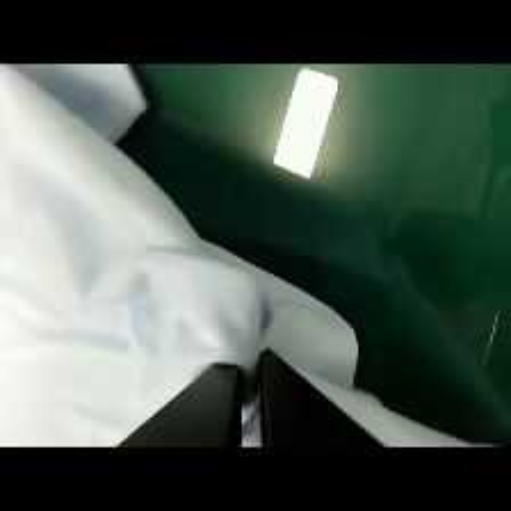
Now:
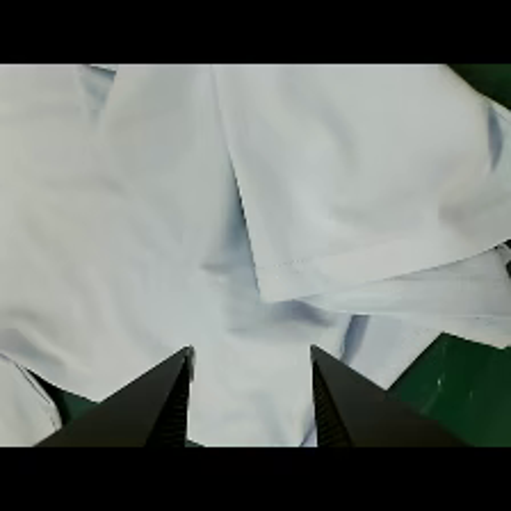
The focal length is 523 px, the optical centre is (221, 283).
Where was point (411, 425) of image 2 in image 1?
on the gripper
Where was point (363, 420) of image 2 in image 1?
on the gripper
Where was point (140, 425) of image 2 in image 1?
on the gripper
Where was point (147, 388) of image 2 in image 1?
on the gripper
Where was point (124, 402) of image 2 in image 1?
on the gripper
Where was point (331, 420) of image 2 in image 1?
on the gripper
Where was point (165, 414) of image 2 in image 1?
on the gripper
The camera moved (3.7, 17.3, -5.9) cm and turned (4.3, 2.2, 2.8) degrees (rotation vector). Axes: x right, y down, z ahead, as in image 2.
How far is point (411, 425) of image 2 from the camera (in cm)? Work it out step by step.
Same point in image 1: it moves with the camera, so can't triangulate
Estimated depth ≈ 11.0 cm
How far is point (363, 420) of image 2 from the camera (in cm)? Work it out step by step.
Same point in image 1: it moves with the camera, so can't triangulate
Estimated depth ≈ 11.4 cm
